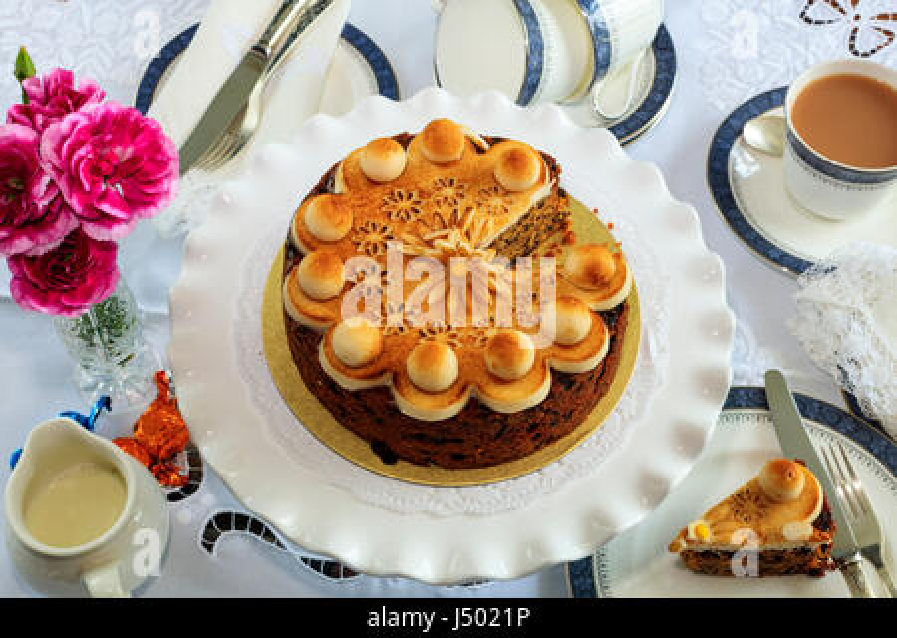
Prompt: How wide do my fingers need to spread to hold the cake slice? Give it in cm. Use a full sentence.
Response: The width of the cake slice is 5.7 centimeters.

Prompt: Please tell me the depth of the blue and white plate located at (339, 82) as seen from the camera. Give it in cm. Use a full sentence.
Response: The depth at the blue and white plate located at (339, 82) is 95.4 centimeters.

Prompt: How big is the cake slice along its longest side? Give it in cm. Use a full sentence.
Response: At its longest, the cake slice measures roughly 9.5 centimeters.

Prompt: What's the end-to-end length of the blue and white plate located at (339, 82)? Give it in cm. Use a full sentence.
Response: The maximum extent of the blue and white plate located at (339, 82) is roughly 17.1 centimeters.

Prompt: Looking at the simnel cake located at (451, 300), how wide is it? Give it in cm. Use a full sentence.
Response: The estimated width of the simnel cake located at (451, 300) is 20.2 centimeters.

